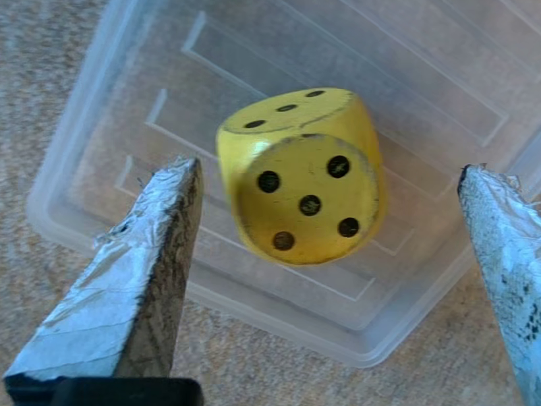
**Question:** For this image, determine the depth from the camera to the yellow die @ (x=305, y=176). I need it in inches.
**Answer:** About 5.2 in.

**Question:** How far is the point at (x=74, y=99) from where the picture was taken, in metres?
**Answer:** About 0.175 m.

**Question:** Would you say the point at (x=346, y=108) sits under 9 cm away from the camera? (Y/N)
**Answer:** N.

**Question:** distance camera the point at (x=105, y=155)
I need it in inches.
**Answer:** About 7.3 in.

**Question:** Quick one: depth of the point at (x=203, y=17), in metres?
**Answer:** About 0.163 m.

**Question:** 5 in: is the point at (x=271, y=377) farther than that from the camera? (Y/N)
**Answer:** Y.

